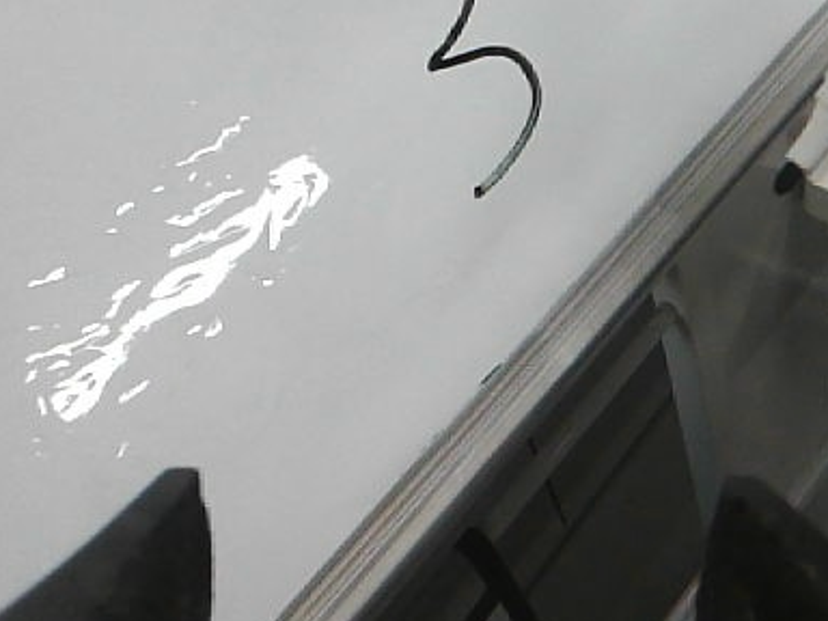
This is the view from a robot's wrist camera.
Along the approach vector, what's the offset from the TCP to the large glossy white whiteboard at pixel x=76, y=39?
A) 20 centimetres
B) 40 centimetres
A) 20 centimetres
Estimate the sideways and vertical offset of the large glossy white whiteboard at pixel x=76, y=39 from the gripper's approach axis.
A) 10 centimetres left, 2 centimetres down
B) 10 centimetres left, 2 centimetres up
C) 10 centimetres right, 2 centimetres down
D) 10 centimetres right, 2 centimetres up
B) 10 centimetres left, 2 centimetres up
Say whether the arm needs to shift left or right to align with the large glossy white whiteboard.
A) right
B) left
B) left
